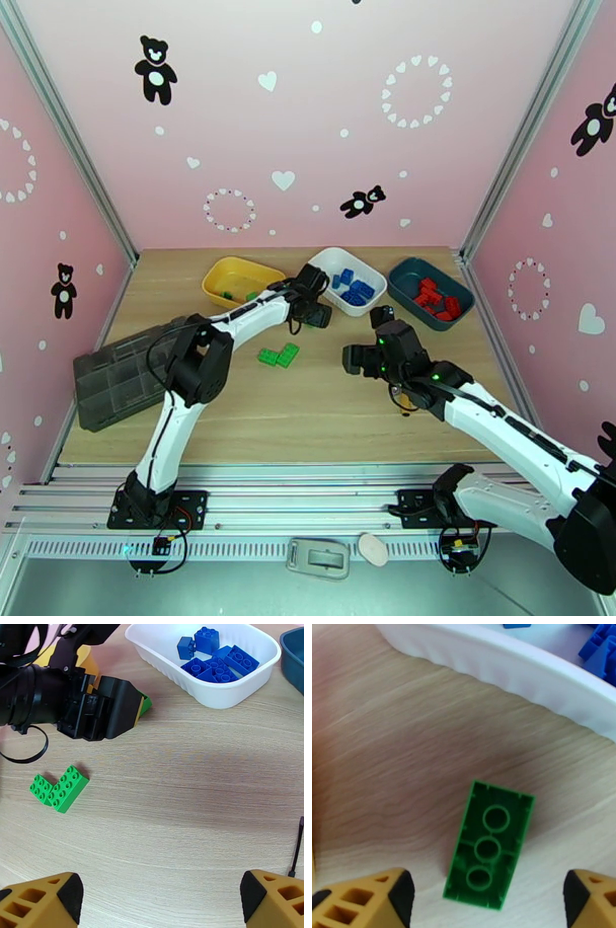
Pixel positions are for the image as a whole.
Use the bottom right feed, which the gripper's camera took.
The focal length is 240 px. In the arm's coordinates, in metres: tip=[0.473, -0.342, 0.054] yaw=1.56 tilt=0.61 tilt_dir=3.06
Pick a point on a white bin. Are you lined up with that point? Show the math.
White bin: pixel (514, 664)
Going straight down, the gripper lands at: (488, 867)
Offset right in the image ≈ 0.009 m
Offset up in the image ≈ 0.088 m
Image right, in the arm's axes = (cos(yaw), sin(yaw)) = (cos(1.56), sin(1.56)) = (0.011, 1.000)
Image up, in the arm's axes = (-sin(yaw), cos(yaw)) = (-1.000, 0.011)
Move = offset right * image right + offset up * image up = 0.009 * (0.011, 1.000) + 0.088 * (-1.000, 0.011) = (-0.088, 0.010) m
New position = tip + move = (0.473, -0.342) + (-0.088, 0.010) = (0.385, -0.332) m
Length of the move = sqrt((-0.088)^2 + 0.010^2) = 0.089 m
Lined up (within 0.02 m)? 0.089 >= 0.02, so no
